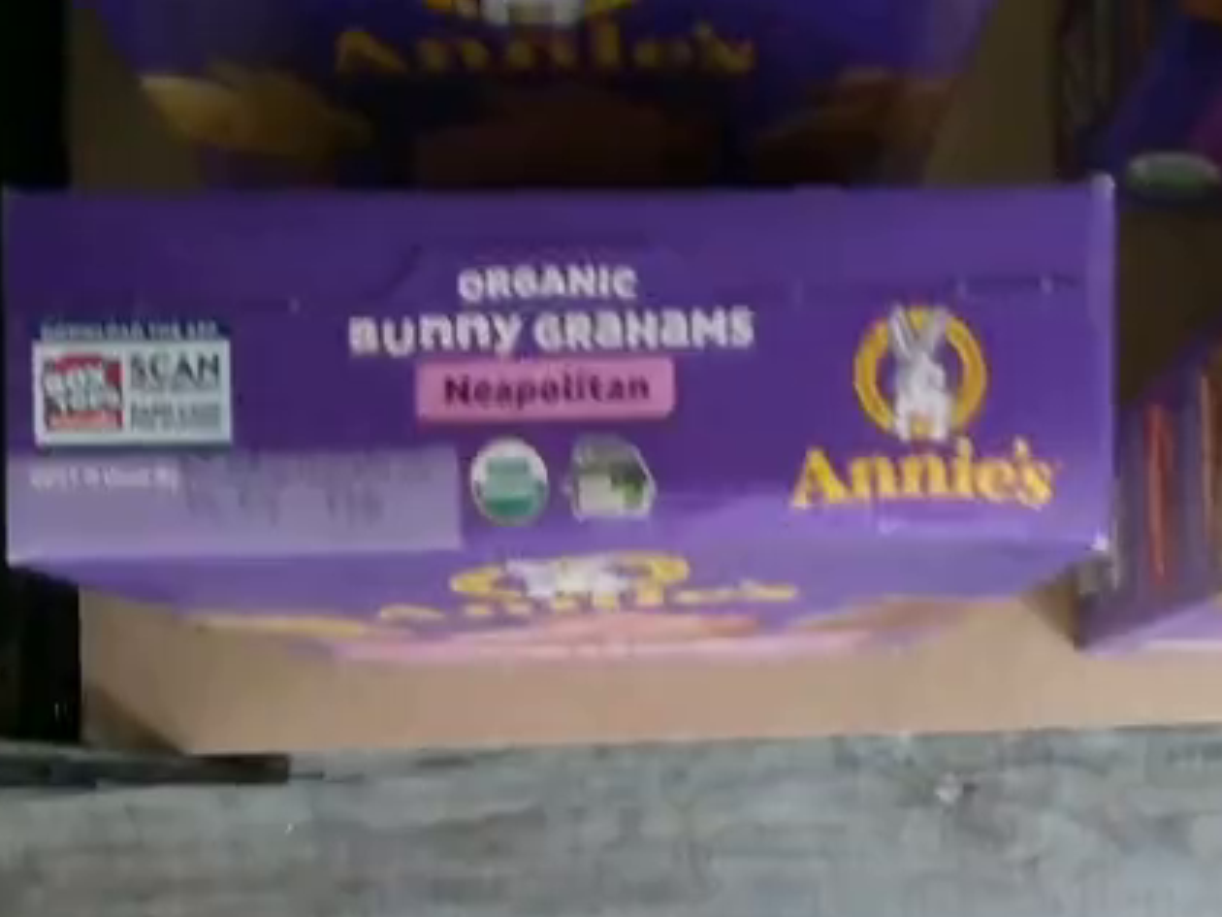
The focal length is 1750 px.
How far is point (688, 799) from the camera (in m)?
0.484
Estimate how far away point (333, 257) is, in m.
0.216
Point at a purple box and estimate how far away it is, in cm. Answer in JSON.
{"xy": [365, 423], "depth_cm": 21.5}
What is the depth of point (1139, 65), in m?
0.344
